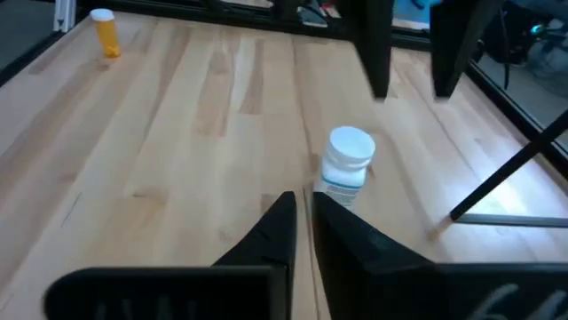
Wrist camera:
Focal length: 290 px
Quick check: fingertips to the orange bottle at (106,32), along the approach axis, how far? around 13.5 in
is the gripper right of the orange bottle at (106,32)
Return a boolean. true
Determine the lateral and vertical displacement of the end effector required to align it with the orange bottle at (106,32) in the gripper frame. left: 10.2 in, then up: 3.2 in
